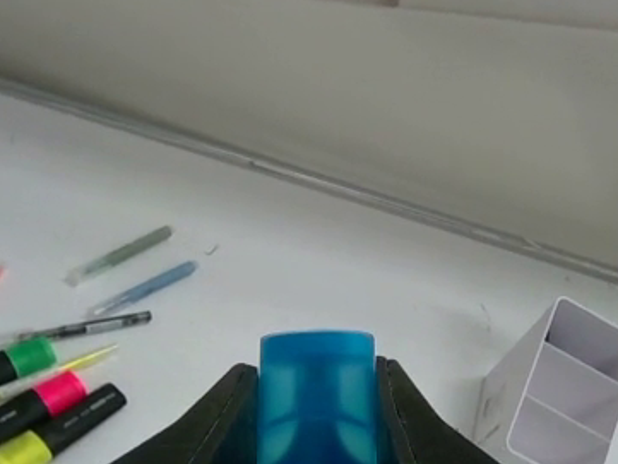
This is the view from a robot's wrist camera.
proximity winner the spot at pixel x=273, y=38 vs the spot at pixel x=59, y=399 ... the spot at pixel x=59, y=399
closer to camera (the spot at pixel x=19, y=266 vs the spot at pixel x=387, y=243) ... the spot at pixel x=19, y=266
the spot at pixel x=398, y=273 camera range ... 30.5 inches
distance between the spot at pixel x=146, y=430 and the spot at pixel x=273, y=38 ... 16.8 inches
